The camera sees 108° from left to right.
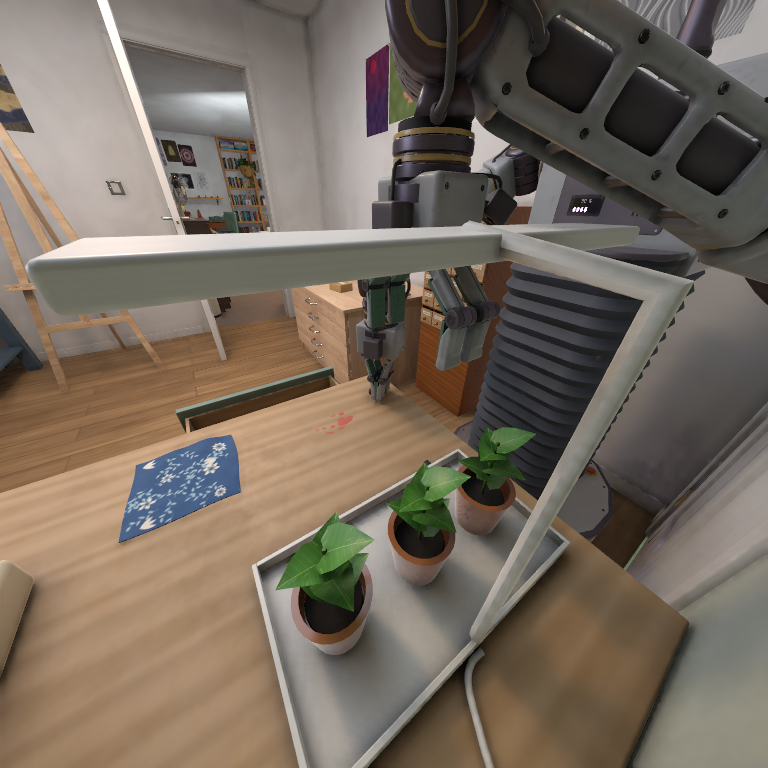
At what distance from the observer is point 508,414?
0.817 meters

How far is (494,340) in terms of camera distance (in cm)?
79.7

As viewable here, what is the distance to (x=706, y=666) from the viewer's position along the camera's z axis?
21.7cm

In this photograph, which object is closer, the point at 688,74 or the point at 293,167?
the point at 688,74

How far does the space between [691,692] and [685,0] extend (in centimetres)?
154.2

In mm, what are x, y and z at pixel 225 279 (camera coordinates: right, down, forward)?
(-41, -27, 71)

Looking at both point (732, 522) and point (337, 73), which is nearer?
point (732, 522)

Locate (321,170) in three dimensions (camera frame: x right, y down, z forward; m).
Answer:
(-0.616, -2.104, 2.714)

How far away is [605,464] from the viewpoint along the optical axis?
4.268ft

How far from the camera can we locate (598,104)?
0.573 feet

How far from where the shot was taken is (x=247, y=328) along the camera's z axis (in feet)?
9.555

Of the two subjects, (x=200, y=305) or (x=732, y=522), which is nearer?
(x=732, y=522)

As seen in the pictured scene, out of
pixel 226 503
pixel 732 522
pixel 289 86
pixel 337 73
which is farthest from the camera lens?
pixel 289 86

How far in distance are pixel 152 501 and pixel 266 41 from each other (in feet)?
11.072

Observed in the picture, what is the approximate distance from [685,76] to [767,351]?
1.174 metres

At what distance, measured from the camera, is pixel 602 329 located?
55.8 centimetres

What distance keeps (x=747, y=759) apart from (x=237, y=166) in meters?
8.576

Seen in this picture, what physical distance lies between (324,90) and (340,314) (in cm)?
217.5

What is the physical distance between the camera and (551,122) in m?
0.182

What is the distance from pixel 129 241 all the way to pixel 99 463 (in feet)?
1.814

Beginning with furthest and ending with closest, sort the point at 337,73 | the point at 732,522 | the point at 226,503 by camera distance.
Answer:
the point at 337,73 > the point at 732,522 > the point at 226,503

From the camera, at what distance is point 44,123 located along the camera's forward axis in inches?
69.78

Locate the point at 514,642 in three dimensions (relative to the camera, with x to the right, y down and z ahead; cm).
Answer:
(12.6, 24.9, 26.5)
